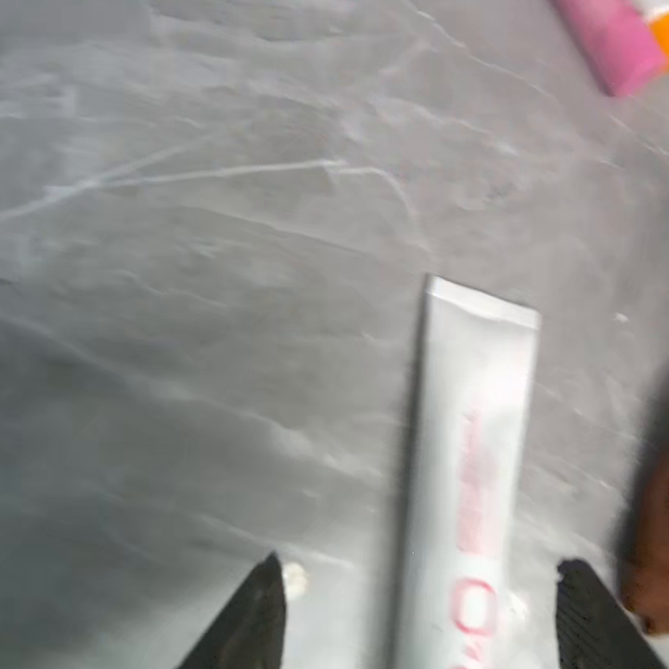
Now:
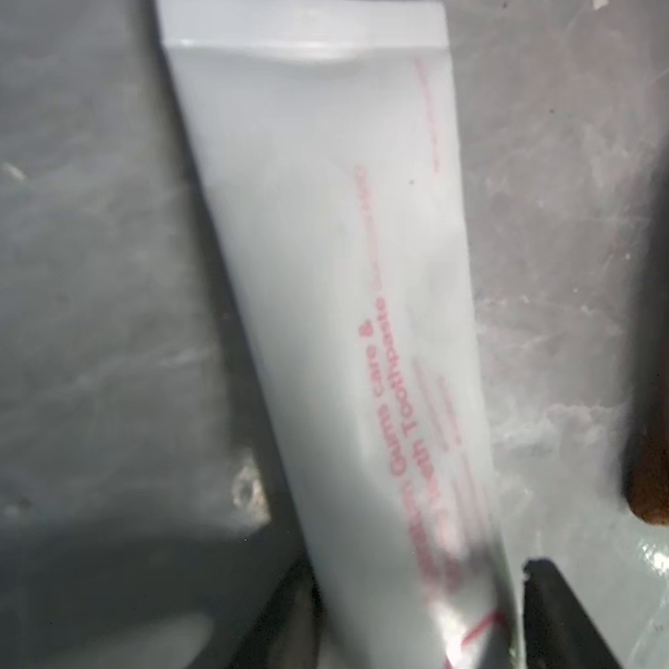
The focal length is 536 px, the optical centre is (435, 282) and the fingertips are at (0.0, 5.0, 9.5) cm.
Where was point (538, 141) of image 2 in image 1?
[580, 378]
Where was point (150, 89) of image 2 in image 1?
[416, 315]
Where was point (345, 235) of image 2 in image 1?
[469, 376]
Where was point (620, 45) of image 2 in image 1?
[634, 340]
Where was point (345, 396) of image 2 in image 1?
[449, 438]
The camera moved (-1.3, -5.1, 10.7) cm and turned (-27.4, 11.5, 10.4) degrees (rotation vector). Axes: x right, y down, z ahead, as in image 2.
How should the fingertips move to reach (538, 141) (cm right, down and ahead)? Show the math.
Same point in image 1: (580, 378)
Lens distortion: small
With the camera's turn undone = (580, 378) rotated by (27.4, -11.5, -10.4) degrees = (462, 99)
Parallax in x = 462 - 538 = -76 px
Pixels from centre = 462 - 435 = 27 px
Depth = (focal length * move right - pixels from centre * move ahead) / parallax = (536 * (-1.3) - 27 * 10.7) / (-76) = (-696.8 - 288.9) / (-76) = -985.7 / (-76) = 13.0 cm
Right of the camera: about 2.5 cm
Down from the camera: about -3.2 cm
From the fingertips = (right, down, depth) - fingertips = (2.5, -3.2, 13.0) - (0.0, 5.0, 9.5) = (2.5, -8.2, 3.5) cm
Between the fingers? no
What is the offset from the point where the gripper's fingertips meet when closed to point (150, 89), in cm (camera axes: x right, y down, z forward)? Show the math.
Same point in image 1: (416, 315)
Lens distortion: small
With the camera's turn undone = (416, 315) rotated by (27.4, -11.5, -10.4) degrees = (279, 57)
Parallax in x = 279 - 150 = 129 px
Pixels from centre = 279 - 435 = -156 px
Depth = (focal length * move right - pixels from centre * move ahead) / parallax = (536 * (-1.3) - (-156) * 10.7) / 129 = (-696.8 - (-1669.2)) / 129 = 972.4 / 129 = 7.5 cm
Right of the camera: about -4.0 cm
Down from the camera: about -2.5 cm
From the fingertips = (right, down, depth) - fingertips = (-4.0, -2.5, 7.5) - (0.0, 5.0, 9.5) = (-4.0, -7.5, -2.0) cm
Between the fingers? no
